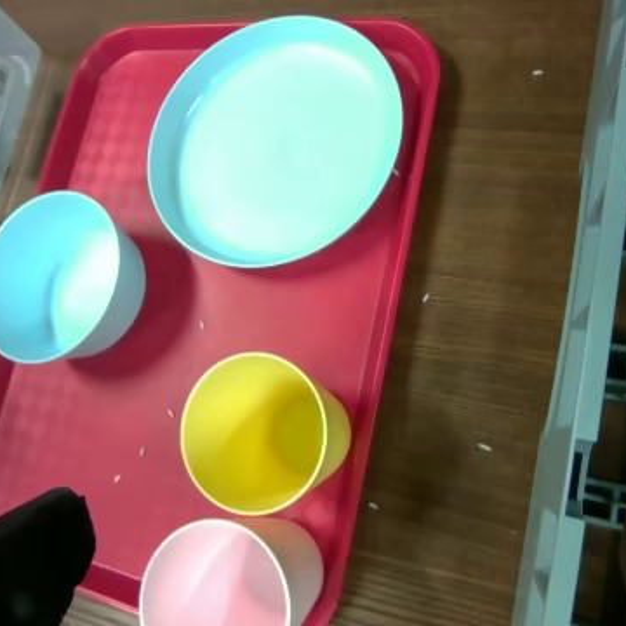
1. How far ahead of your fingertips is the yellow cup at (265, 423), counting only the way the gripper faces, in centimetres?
20.4
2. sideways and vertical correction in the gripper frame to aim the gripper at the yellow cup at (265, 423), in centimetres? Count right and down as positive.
(-5.2, 12.7)
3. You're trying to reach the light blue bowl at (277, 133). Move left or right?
left
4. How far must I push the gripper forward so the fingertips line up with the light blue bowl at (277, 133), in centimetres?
34.3
